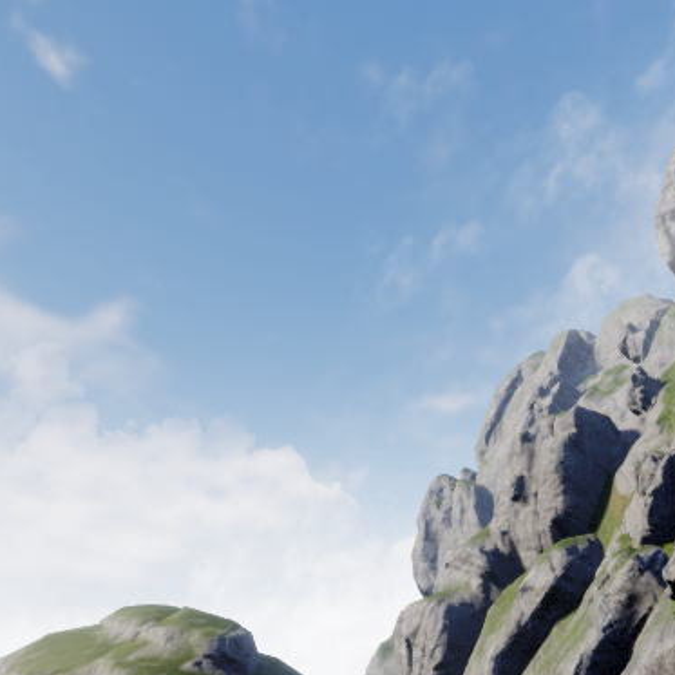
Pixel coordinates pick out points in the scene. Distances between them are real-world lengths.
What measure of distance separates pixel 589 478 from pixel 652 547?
28567mm

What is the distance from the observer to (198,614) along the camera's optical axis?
65.2 meters

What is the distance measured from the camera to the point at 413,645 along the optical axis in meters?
66.7

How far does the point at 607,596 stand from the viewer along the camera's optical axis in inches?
1696

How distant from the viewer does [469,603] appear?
68206 mm

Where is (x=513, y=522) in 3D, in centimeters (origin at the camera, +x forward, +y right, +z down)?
(7482, 2408, 2529)

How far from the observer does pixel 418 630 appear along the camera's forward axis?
221 ft

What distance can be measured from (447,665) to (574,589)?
17315 mm

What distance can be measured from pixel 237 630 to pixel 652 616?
42.3 m

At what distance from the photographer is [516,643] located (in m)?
58.1

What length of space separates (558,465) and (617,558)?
26.4 metres

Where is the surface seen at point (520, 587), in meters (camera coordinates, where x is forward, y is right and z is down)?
(61.44, 20.93, 28.49)

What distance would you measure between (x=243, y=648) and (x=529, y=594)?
32.2 m

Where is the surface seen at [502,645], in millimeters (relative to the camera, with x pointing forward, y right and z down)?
(57628, 17914, 33303)

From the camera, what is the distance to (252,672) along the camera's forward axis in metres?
58.1

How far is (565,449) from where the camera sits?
246ft

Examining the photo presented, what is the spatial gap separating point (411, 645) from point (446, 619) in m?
5.58

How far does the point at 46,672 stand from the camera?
2332 inches
